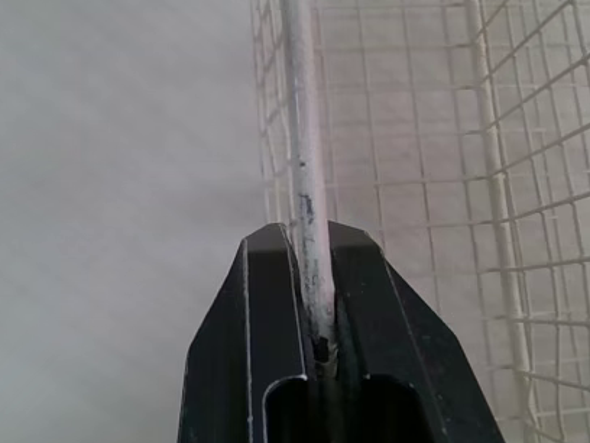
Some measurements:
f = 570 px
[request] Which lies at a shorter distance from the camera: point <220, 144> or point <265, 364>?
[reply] That would be point <265, 364>.
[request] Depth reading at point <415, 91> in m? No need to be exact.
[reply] I'd estimate 0.19 meters.
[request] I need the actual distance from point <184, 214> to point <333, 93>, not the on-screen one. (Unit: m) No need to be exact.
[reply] Just about 0.06 meters.
